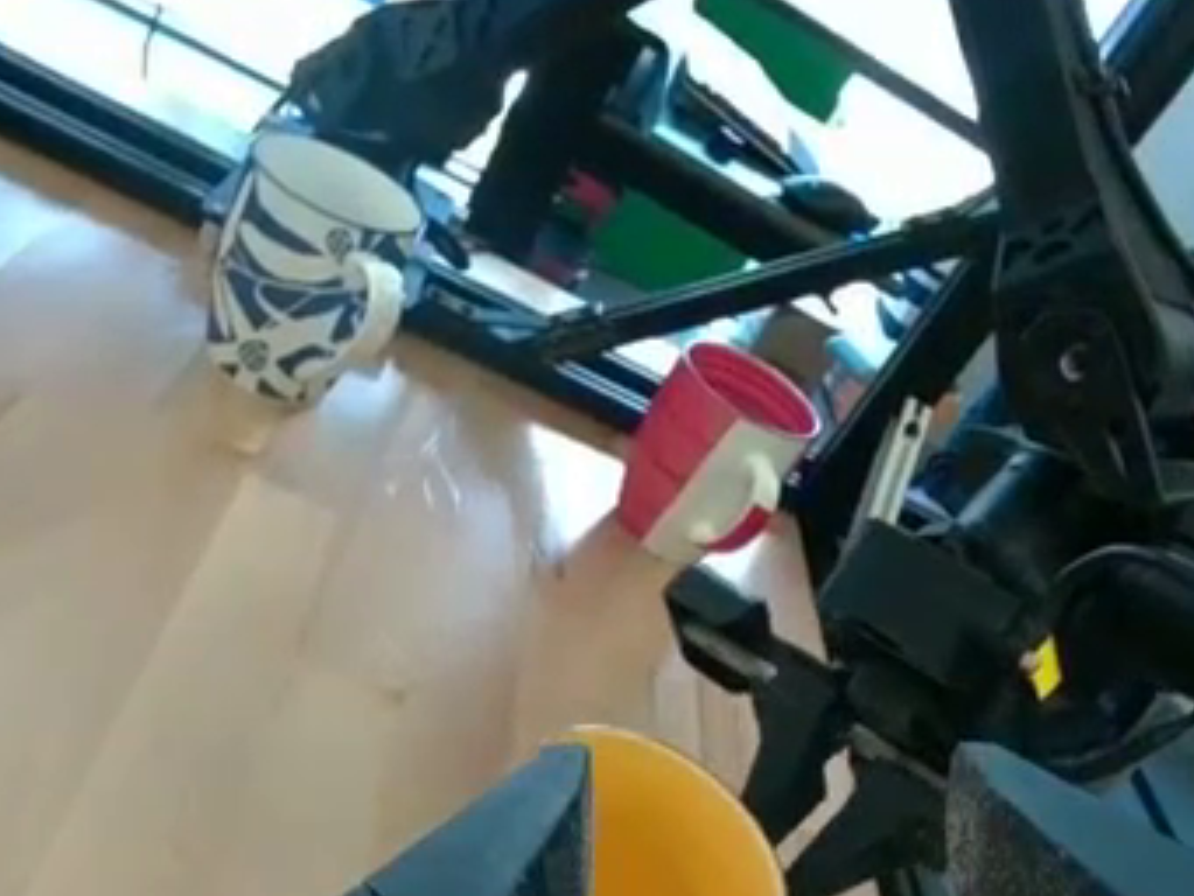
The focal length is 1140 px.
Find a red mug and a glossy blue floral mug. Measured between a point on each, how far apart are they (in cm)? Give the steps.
Red mug: at (733, 421), depth ~ 58.2 cm
Glossy blue floral mug: at (320, 225), depth ~ 50.7 cm
Difference in the image plane ~ 20.5 cm
Depth difference = 58.2 - 50.7 = 7.5 cm
Straight-line distance = sqrt(difference in the image plane**2 + depth difference**2) = sqrt(20.5**2 + 7.5**2) = 21.8 cm
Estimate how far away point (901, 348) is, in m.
0.723
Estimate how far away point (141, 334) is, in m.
0.554
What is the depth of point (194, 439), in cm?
51.5
